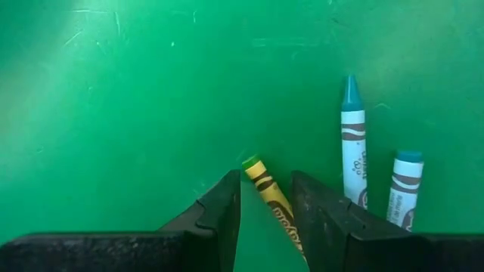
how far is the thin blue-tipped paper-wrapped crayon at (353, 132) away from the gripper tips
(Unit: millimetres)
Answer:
That's about 41mm.
